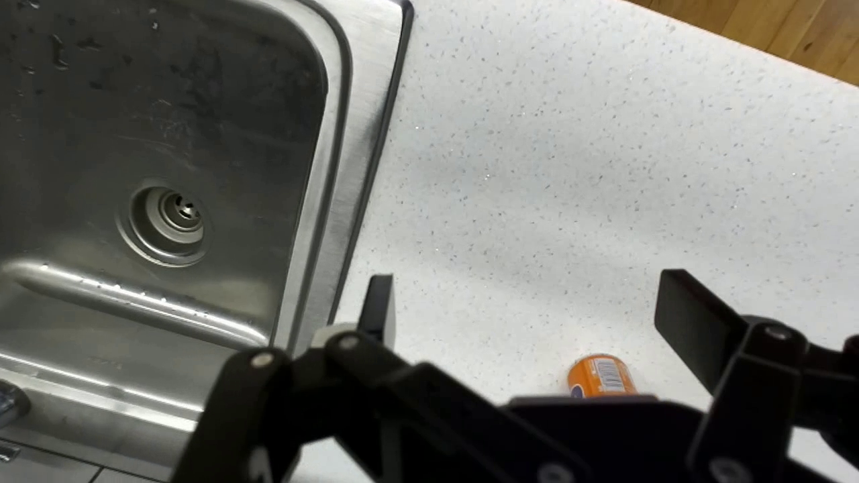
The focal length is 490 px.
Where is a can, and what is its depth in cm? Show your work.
Pixel: (600, 376)
Endpoints: (566, 377), (628, 374)
Apparent size = sqrt((628 - 566)**2 + (377 - 374)**2) = 62 px
Physical size ~ 5.7 cm
Depth = focal length * physical size / apparent size = 490 * 5.7 / 62 = 45.0 cm
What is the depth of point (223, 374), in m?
0.104
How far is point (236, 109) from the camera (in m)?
0.482
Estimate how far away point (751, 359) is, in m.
0.100
